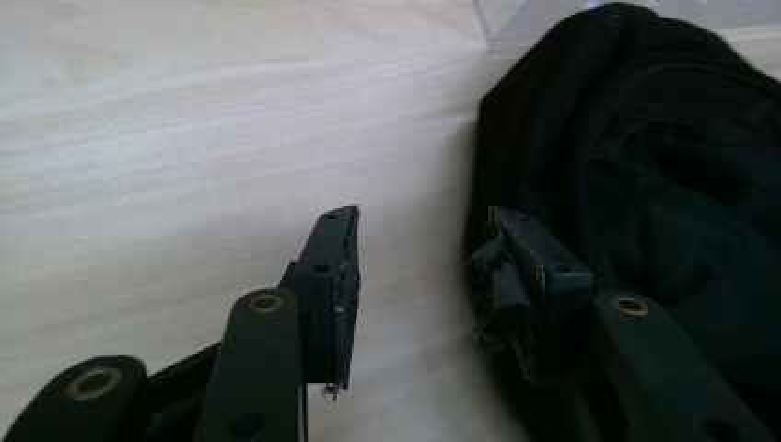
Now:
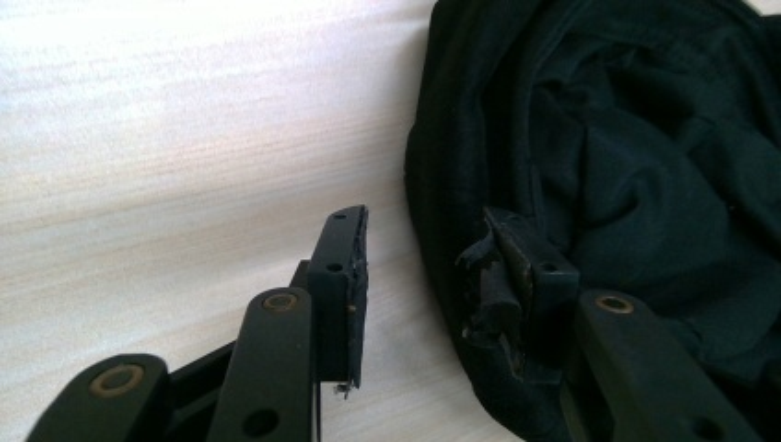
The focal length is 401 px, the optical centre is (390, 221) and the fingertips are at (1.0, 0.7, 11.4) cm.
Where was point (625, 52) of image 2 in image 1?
[664, 131]
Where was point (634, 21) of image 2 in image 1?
[668, 102]
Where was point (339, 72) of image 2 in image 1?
[396, 163]
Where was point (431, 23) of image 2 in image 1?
[480, 114]
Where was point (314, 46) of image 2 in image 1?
[371, 142]
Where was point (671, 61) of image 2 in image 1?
[713, 136]
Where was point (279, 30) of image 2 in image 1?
[340, 130]
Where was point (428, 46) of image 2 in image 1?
[478, 134]
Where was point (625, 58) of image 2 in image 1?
[665, 136]
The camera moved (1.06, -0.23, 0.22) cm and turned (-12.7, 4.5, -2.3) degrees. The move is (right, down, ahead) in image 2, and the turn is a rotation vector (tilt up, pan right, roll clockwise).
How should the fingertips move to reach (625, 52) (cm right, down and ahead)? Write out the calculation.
Same point in image 1: (664, 131)
Lens distortion: small, but the parallax is too slight for a reliable depth
Depth by eye ≈ 17.7 cm
Right of the camera = (x − centre x) × depth ÷ focal length = (625 − 390) × 17.7 ÷ 401 = 10.4 cm
Down from the camera = (y − centre y) × depth ÷ focal length = (52 − 221) × 17.7 ÷ 401 = -7.5 cm
Offset = (right, down, depth) − fingertips = (10.4, -7.5, 17.7) − (1.0, 0.7, 11.4) = (9.4, -8.2, 6.3) cm
Is that point where the fingertips would close? no
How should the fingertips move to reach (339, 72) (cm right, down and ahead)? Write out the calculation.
Same point in image 1: (396, 163)
Lens distortion: small
Without the rotation = (396, 163) rotated by (12.7, -4.5, 2.3) degrees = (368, 67)
Shift in x = 368 − 339 = 29 px
Pixels from centre = 368 − 390 = -22 px
Depth = (focal length × move right − pixels from centre × move ahead) ÷ shift = (401 × 1.06 − (-22) × 0.22) ÷ 29 = (425.06 − (-4.84)) ÷ 29 = 429.9 ÷ 29 = 14.8 cm
Right of the camera = (x − centre x) × depth ÷ focal length = (339 − 390) × 14.8 ÷ 401 = -1.9 cm
Down from the camera = (y − centre y) × depth ÷ focal length = (72 − 221) × 14.8 ÷ 401 = -5.5 cm
Offset = (right, down, depth) − fingertips = (-1.9, -5.5, 14.8) − (1.0, 0.7, 11.4) = (-2.9, -6.2, 3.4) cm
Is that point where the fingertips would close? no
